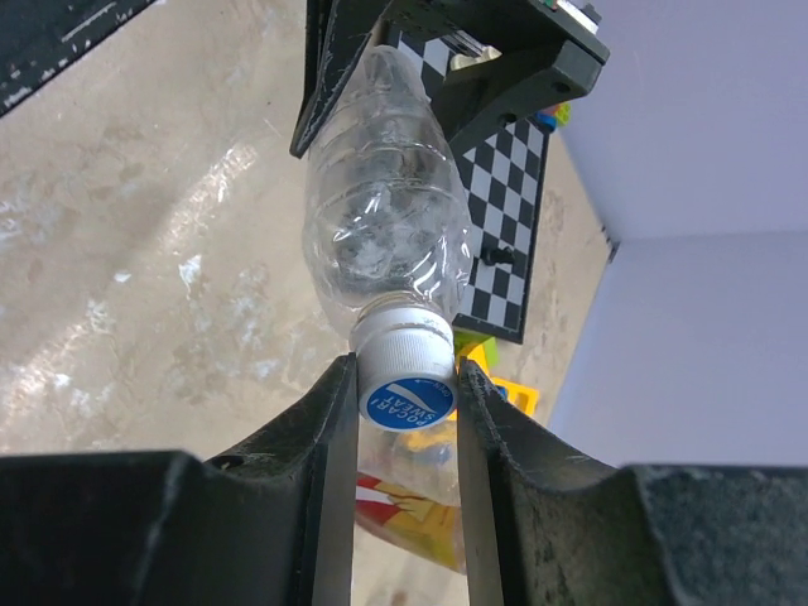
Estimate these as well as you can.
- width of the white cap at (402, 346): 3 cm
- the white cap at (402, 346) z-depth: 14 cm
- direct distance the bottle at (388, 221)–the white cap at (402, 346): 5 cm
